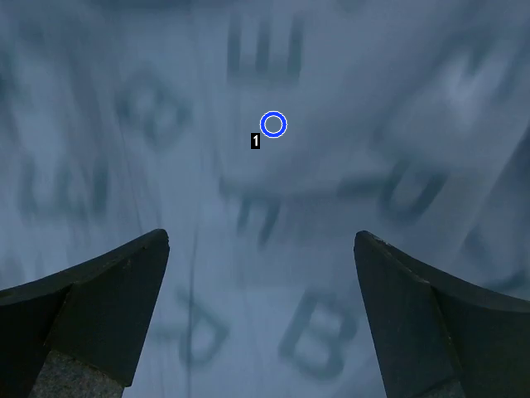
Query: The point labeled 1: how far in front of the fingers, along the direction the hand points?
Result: 0.118 m.
